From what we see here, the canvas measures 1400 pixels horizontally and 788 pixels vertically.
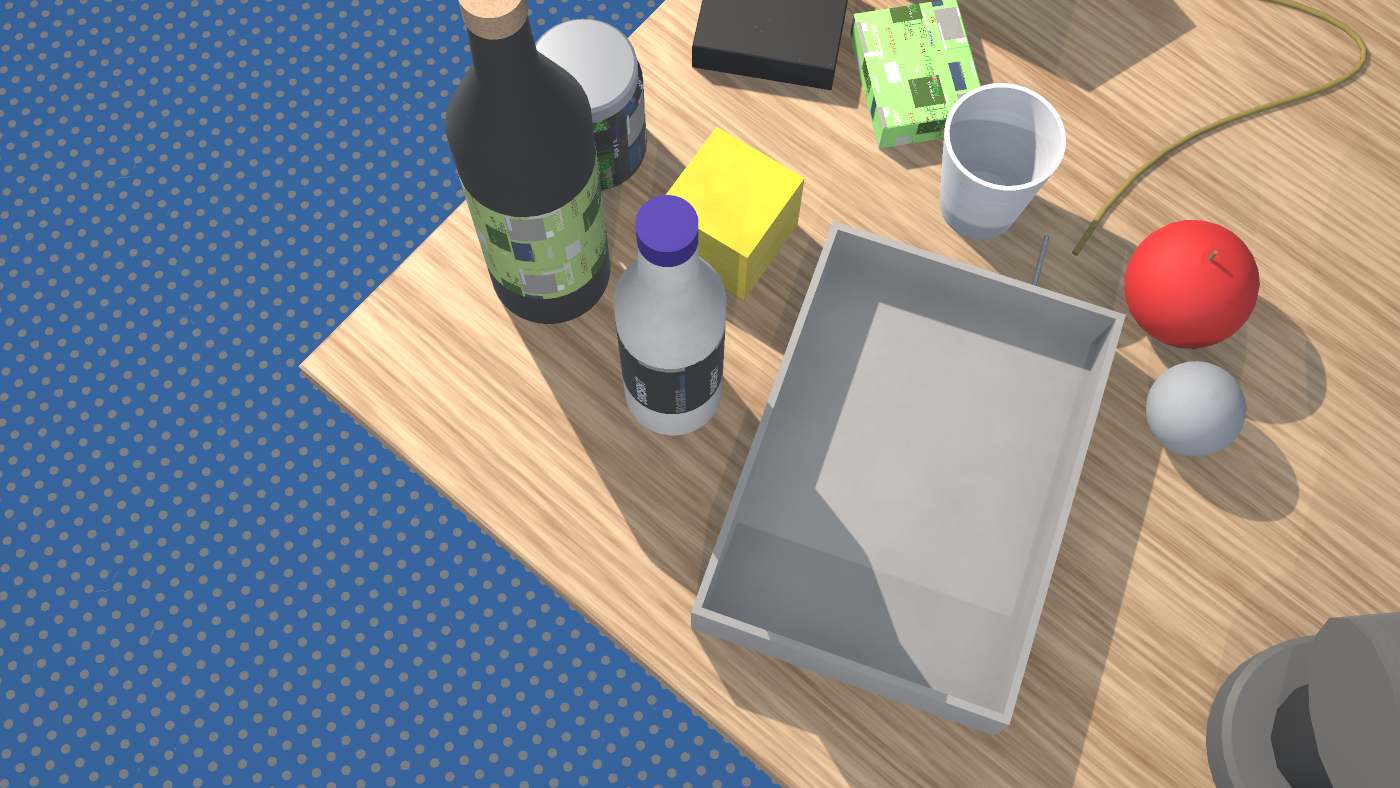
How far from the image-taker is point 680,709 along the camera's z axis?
1.686 meters

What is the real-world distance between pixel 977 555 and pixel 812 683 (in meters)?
0.124

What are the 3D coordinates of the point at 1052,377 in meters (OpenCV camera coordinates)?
(0.217, -0.010, 0.930)

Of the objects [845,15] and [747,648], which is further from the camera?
[845,15]

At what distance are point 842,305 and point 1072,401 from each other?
6.02 inches

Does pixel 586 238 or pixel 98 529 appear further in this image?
pixel 98 529

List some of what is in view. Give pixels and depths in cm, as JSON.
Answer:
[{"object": "bottle", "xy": [528, 168], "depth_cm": 76.2}, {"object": "ball", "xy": [1196, 409], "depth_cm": 87.0}]

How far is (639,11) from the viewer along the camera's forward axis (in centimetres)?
199.1

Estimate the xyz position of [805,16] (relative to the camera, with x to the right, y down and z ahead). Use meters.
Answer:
(0.069, -0.248, 0.989)

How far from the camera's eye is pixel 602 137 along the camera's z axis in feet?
2.973

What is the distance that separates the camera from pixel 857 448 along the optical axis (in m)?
0.914

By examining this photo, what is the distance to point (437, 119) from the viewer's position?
1.936 metres

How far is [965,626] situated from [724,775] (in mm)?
844

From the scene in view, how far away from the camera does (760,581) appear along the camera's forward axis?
88.6 centimetres

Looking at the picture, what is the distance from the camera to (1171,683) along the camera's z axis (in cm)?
87.0

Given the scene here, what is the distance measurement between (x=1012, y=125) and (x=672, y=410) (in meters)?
0.277

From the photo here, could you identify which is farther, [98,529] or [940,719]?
[98,529]

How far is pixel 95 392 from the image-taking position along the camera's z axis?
1809mm
